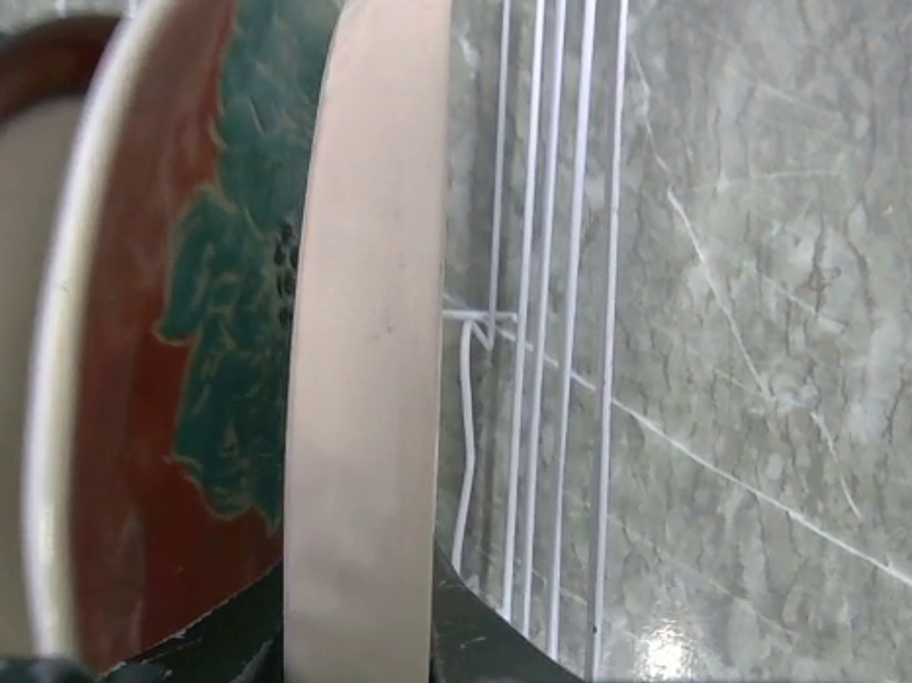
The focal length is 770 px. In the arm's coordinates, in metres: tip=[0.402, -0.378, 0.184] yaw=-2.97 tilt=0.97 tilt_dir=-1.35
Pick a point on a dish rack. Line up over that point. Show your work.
Dish rack: at (517, 500)
Going straight down, the gripper lands at: (420, 522)
Error right in the image ≈ 0.039 m
Error up in the image ≈ 0.009 m
Image right, in the arm's axes = (cos(yaw), sin(yaw)) = (cos(-2.97), sin(-2.97)) = (-0.985, -0.171)
Image up, in the arm's axes = (-sin(yaw), cos(yaw)) = (0.171, -0.985)
Move = error right * image right + error up * image up = 0.039 * (-0.985, -0.171) + 0.009 * (0.171, -0.985) = (-0.037, -0.016) m
Target = tip + move = (0.402, -0.378) + (-0.037, -0.016) = (0.365, -0.394) m
Distance to move = sqrt((-0.037)^2 + (-0.016)^2) = 0.040 m
Lined up before the move (within 0.02 m)? 0.040 >= 0.02, so no
